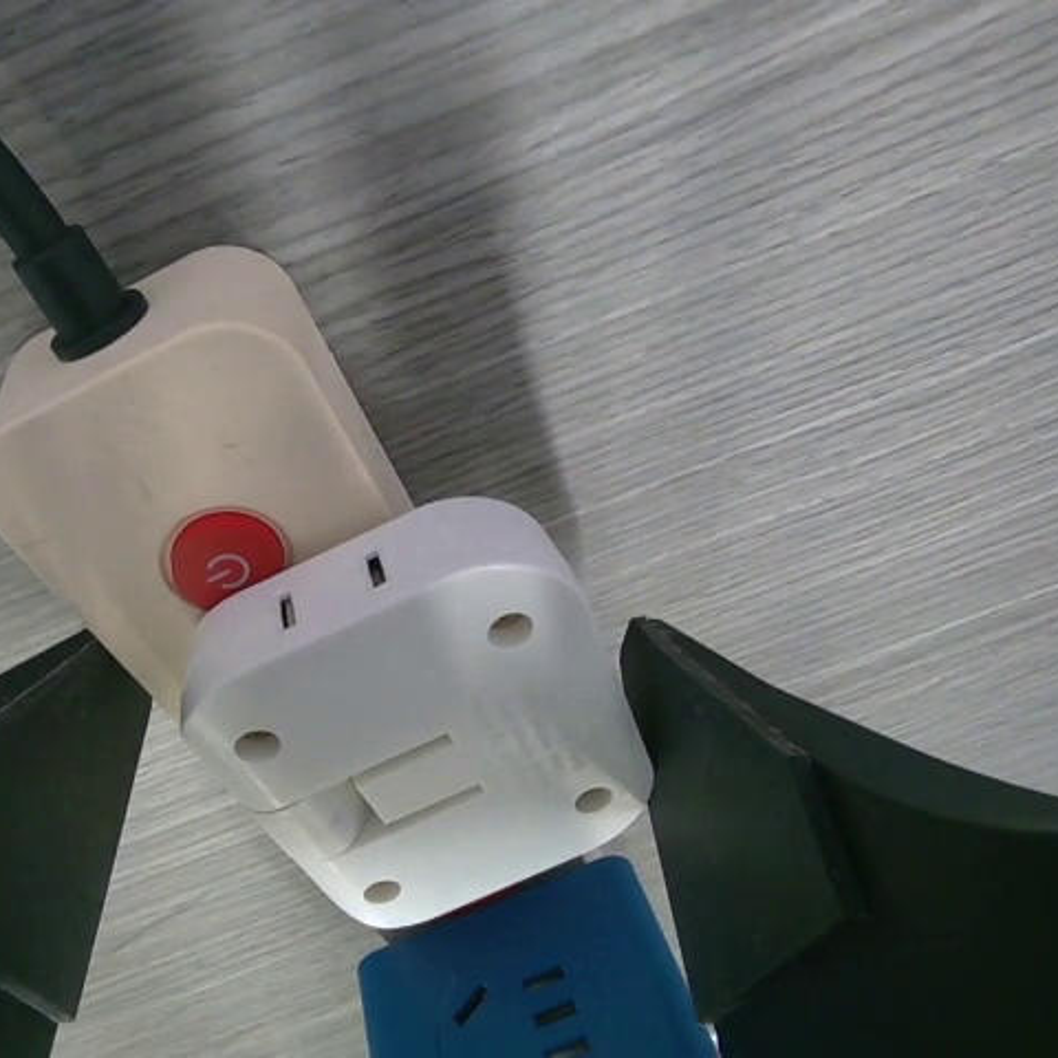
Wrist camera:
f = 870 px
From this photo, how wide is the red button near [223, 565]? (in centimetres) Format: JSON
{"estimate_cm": 1.6}
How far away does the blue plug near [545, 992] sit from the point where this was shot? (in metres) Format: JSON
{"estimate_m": 0.151}
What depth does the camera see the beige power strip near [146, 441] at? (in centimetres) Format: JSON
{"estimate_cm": 10.4}
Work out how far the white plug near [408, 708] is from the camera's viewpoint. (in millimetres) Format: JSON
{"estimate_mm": 109}
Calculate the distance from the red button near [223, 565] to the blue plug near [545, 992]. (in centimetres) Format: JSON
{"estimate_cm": 9.9}
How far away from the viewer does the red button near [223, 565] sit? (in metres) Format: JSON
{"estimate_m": 0.114}
